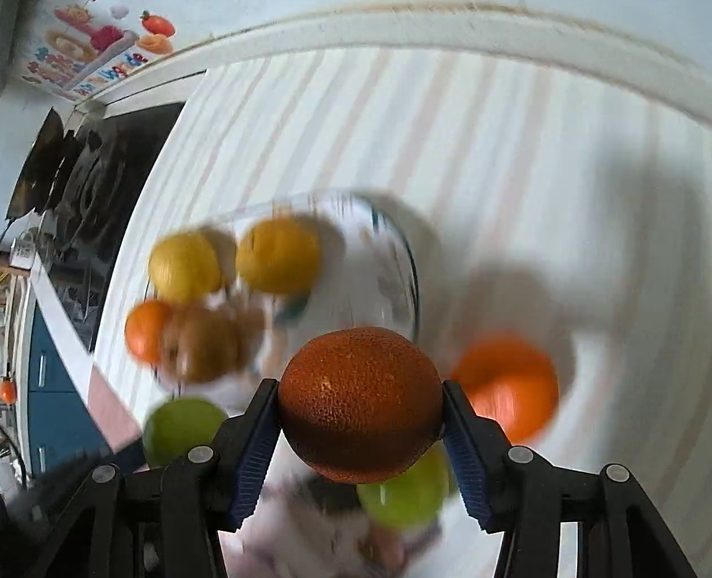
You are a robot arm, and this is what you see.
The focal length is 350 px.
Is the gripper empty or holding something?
The gripper is holding a round, orange-brown fruit between its jaws.
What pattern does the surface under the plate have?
Pale stripes
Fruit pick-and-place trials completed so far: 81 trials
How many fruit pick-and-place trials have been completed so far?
So far, 81 trials have been completed.
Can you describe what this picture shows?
A black gripper holds an orange-brown fruit above a striped surface in a kitchen, with more fruit on and around a white plate.
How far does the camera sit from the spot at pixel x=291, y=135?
30.2 centimetres
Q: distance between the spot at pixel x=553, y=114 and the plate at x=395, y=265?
16.8 centimetres
